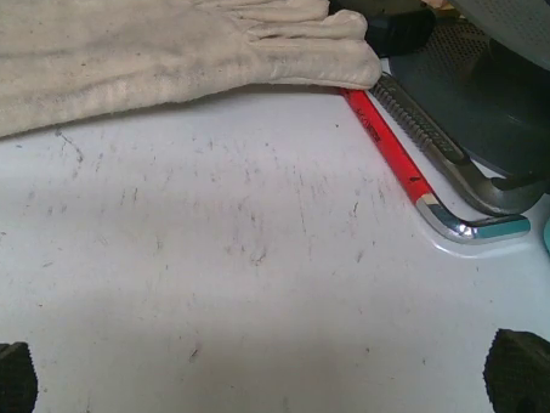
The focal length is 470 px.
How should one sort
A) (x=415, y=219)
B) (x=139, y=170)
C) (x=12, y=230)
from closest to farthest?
1. (x=12, y=230)
2. (x=139, y=170)
3. (x=415, y=219)

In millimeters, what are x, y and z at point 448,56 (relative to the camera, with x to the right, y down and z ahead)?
(120, -104, 331)

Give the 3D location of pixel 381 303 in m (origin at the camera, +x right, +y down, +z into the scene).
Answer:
(0.045, 0.041, 0.203)

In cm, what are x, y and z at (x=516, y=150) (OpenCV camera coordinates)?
(14.1, -3.3, 28.2)

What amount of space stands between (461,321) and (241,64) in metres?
0.160

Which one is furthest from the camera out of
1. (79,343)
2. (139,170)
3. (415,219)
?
(415,219)

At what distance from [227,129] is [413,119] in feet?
0.350

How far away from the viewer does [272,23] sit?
0.923ft

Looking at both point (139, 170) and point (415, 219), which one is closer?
point (139, 170)

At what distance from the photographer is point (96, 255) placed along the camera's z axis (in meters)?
0.186

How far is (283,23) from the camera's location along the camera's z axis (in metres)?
0.284

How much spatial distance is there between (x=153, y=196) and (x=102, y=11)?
13.6cm

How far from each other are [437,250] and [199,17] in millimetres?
182

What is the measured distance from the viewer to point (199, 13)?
0.273 meters

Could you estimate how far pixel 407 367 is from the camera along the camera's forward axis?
18.7 cm

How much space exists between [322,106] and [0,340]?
0.675ft

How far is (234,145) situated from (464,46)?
20.1 centimetres

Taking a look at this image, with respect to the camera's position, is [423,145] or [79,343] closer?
[79,343]

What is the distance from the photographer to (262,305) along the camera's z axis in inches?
7.44

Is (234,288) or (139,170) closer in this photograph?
(234,288)

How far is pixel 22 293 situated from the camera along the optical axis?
0.168m

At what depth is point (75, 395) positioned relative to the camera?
0.496 ft

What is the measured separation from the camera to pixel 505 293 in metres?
0.222
